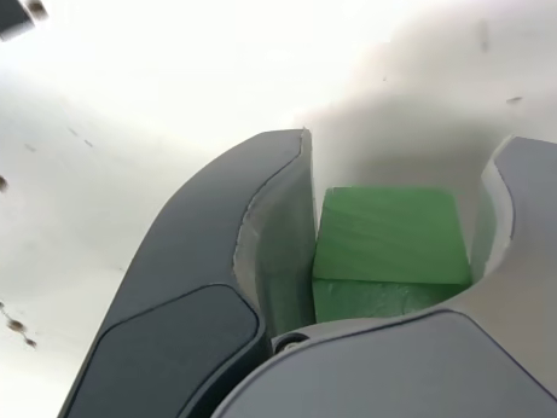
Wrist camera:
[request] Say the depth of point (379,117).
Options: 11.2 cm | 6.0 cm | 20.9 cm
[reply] 20.9 cm
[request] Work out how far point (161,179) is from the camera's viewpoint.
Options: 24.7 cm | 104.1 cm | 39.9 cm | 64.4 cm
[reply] 24.7 cm
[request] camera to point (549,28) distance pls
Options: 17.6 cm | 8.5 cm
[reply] 17.6 cm
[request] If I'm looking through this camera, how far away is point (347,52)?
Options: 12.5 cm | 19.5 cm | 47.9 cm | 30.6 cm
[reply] 19.5 cm
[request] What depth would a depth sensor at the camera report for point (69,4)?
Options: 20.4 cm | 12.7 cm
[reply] 20.4 cm
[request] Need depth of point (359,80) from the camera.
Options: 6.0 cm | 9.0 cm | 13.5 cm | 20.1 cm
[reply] 20.1 cm
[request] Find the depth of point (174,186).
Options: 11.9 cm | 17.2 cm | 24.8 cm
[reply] 24.8 cm
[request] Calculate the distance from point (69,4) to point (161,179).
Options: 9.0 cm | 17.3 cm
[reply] 9.0 cm
